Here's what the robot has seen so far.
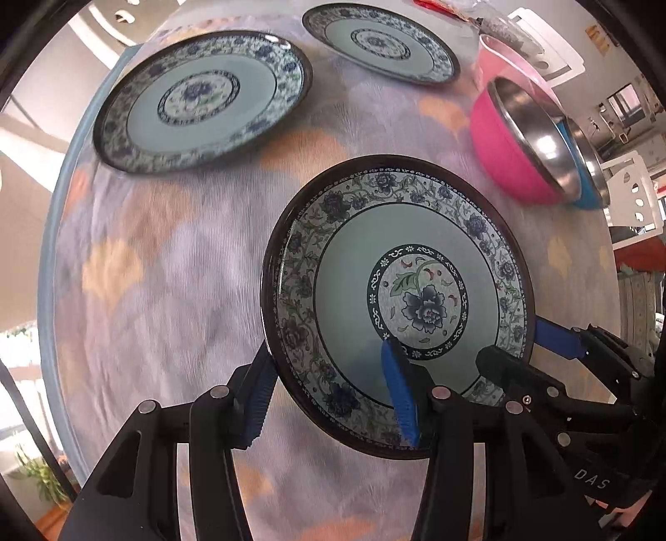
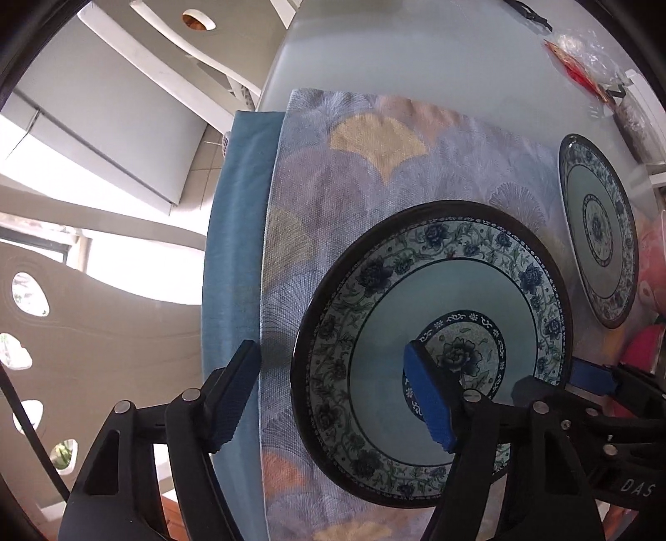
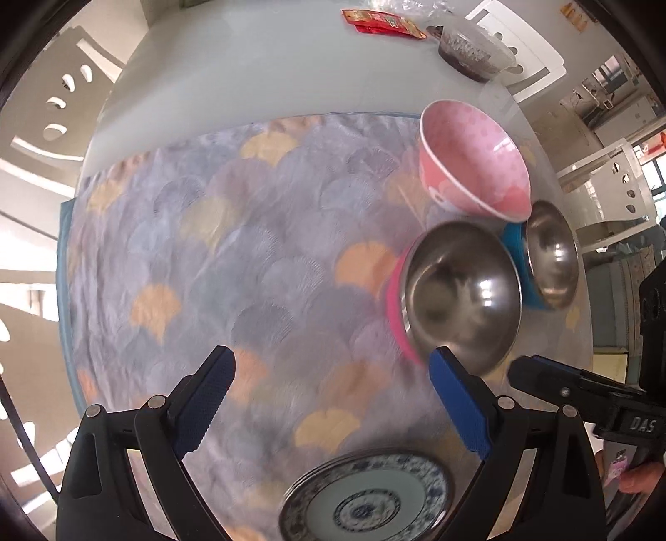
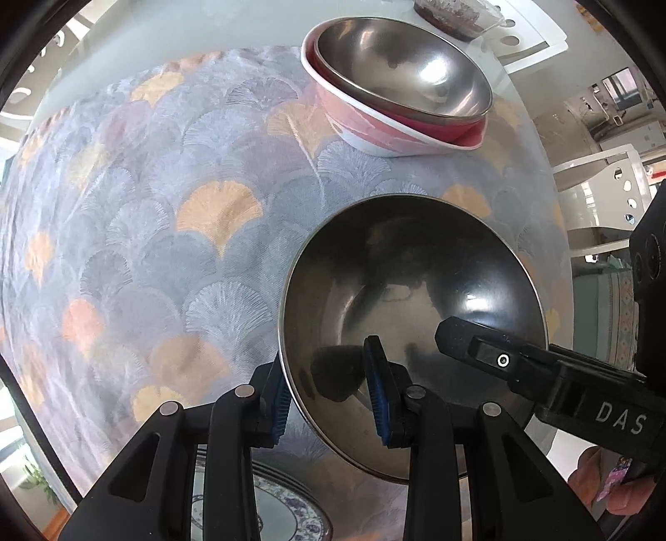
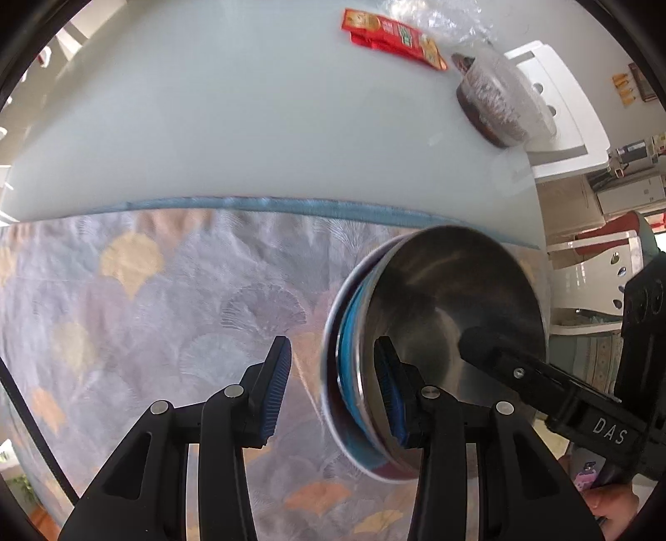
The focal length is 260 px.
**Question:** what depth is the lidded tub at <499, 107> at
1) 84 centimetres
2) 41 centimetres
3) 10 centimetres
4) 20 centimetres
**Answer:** 4

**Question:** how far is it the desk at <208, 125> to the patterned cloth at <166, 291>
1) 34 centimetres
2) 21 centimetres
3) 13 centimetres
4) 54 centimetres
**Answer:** 3

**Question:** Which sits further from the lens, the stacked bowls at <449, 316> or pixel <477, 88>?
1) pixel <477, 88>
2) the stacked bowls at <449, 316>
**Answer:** 1

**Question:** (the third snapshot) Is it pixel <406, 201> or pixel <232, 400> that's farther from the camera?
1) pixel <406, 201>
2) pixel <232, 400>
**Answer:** 1

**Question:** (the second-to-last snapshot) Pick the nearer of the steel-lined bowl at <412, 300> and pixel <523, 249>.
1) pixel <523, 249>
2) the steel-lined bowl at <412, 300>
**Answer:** 2

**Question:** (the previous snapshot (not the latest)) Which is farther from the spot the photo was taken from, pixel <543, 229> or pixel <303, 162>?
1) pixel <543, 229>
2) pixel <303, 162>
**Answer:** 1

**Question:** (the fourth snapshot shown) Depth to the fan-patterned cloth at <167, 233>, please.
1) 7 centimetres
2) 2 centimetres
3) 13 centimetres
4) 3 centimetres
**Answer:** 3

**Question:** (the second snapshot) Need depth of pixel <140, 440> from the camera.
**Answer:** 5 centimetres

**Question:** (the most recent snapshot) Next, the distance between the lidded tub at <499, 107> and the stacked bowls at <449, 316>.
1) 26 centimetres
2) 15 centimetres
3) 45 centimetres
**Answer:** 1

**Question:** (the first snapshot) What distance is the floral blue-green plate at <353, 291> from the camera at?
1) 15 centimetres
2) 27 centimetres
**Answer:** 1

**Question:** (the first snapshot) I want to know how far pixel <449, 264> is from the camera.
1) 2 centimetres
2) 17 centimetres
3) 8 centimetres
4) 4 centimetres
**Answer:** 2

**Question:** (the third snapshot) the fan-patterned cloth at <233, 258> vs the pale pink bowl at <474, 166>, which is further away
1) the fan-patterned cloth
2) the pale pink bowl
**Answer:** 2

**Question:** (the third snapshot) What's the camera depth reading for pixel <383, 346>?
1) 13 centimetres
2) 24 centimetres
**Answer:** 2

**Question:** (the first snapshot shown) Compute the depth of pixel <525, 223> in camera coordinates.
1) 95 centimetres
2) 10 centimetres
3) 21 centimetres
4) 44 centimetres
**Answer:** 3

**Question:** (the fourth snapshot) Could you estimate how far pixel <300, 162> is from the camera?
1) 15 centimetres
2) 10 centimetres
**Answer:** 1

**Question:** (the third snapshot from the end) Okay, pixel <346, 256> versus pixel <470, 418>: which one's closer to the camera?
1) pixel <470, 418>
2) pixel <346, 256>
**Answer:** 1

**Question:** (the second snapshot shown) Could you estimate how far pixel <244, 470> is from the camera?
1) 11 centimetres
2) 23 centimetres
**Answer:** 1

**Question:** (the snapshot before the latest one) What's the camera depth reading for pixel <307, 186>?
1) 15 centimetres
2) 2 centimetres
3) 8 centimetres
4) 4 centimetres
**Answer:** 1

